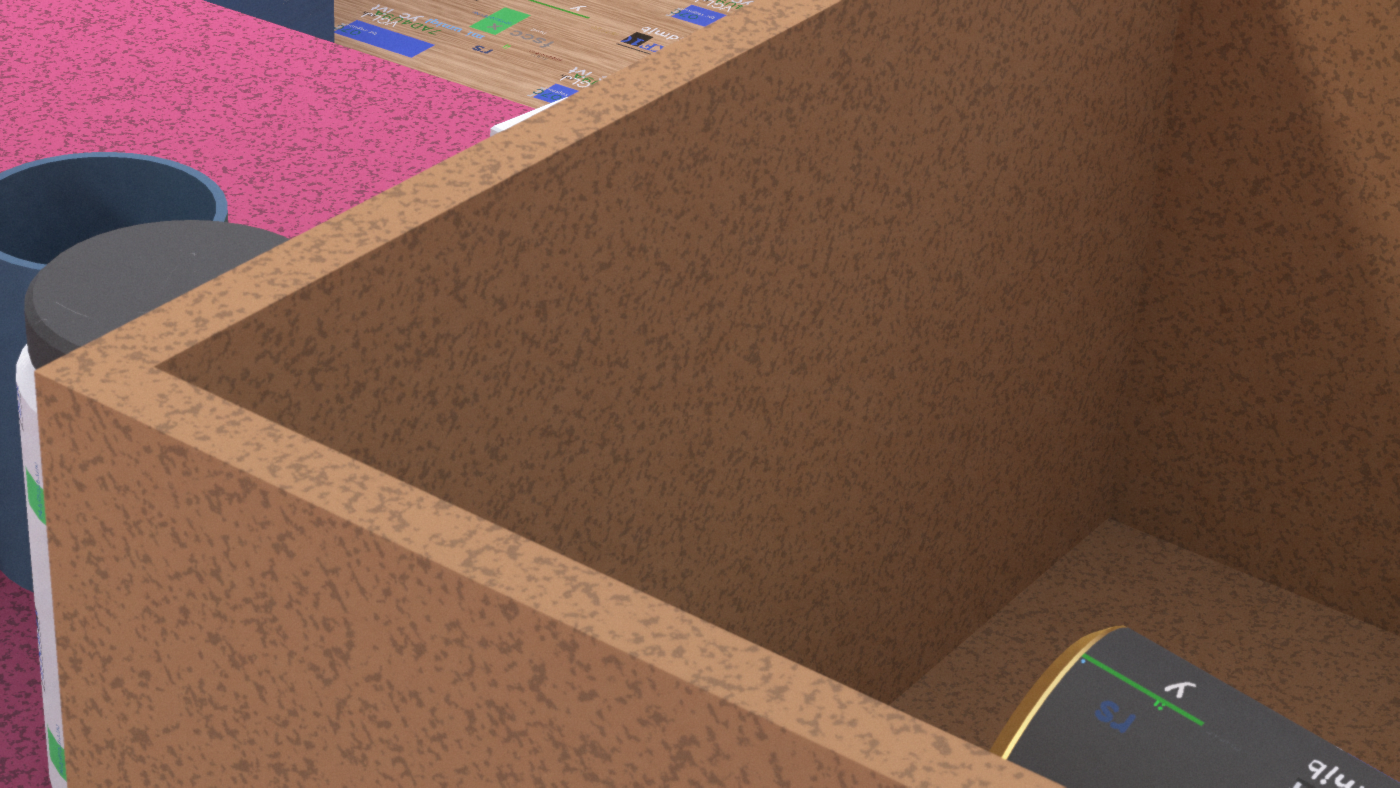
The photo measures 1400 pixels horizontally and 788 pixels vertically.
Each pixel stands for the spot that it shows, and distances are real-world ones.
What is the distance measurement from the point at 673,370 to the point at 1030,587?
23.2 cm

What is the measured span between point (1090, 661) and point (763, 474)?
0.098m

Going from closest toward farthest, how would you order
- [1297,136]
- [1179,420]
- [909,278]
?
[909,278] < [1297,136] < [1179,420]

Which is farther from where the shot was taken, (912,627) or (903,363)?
(912,627)

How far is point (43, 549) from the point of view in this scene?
2.248 ft

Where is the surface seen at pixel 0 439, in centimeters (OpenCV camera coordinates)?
(-18.8, 1.2, 79.4)

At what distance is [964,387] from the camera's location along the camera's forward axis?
0.750 metres

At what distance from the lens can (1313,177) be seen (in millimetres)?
776

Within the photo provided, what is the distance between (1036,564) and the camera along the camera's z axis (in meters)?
0.830

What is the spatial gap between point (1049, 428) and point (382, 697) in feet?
1.221

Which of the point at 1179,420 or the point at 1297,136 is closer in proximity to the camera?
the point at 1297,136

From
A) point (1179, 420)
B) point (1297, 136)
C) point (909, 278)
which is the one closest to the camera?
point (909, 278)

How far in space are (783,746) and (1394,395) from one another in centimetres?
41.6

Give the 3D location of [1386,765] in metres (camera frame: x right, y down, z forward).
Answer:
(0.178, 0.097, 0.767)

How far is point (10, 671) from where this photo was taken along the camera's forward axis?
78.2 centimetres

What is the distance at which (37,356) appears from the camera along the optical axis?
663 millimetres

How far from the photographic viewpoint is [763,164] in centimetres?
62.9

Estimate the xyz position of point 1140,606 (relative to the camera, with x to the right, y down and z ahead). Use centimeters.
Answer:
(12.3, 5.9, 82.4)

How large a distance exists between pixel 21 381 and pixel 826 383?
18.5cm

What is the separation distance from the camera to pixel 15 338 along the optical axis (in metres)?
0.772

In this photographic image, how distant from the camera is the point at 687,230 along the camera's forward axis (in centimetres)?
61.3

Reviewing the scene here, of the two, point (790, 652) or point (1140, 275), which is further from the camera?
point (1140, 275)

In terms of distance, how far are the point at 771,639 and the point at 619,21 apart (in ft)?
6.918
